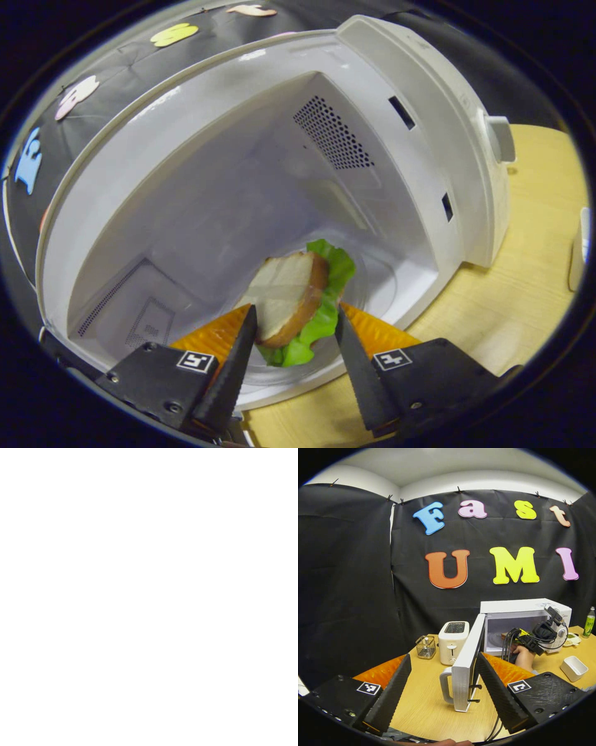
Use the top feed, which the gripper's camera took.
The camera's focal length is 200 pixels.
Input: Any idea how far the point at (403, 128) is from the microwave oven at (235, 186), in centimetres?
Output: The distance is about 26.1 cm.
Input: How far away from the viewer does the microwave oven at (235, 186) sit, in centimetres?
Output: 29.5 cm.
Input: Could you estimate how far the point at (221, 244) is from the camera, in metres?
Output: About 0.309 m.
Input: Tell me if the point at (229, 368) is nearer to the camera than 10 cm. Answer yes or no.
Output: Yes
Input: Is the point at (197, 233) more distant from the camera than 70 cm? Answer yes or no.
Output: No
